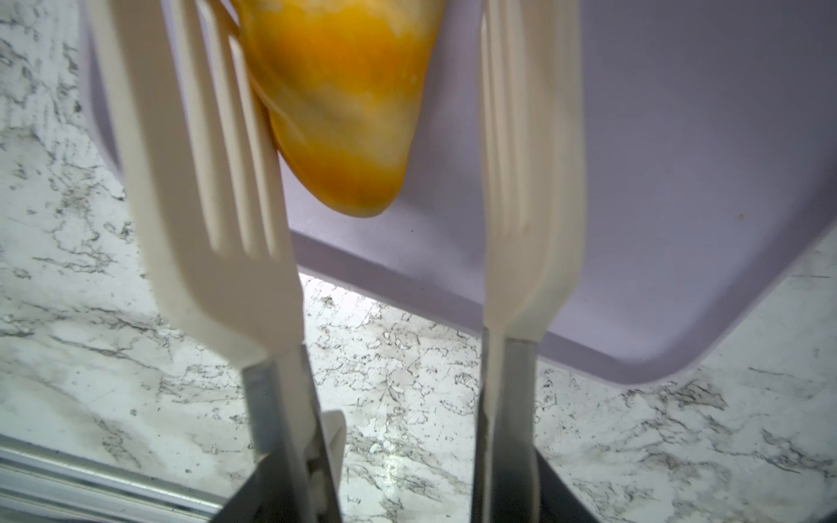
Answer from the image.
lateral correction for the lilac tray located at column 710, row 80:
111 millimeters to the right.
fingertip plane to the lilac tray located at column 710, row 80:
61 millimeters.
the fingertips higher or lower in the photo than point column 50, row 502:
Higher.
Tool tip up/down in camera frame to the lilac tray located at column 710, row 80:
Up.
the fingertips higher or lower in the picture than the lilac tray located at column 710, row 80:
Lower.
